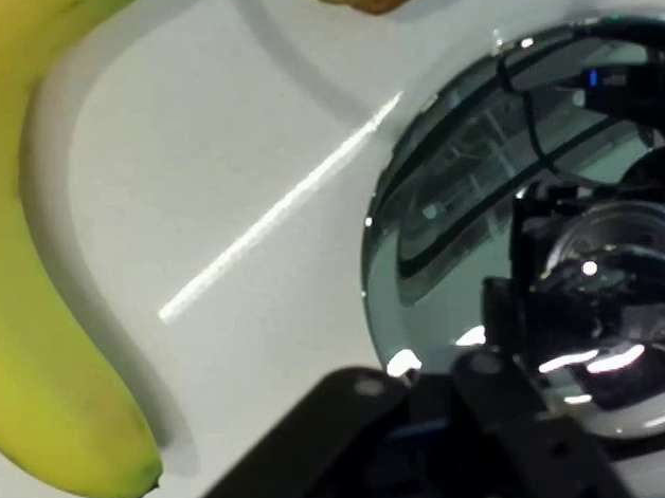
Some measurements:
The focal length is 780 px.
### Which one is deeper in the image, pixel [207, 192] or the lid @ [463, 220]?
pixel [207, 192]

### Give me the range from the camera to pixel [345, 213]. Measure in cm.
20.6 centimetres

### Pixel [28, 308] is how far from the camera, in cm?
22.0 centimetres

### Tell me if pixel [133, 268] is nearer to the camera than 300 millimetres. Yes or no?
yes

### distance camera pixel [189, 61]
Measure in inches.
7.9 inches

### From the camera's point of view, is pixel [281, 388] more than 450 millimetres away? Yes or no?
no

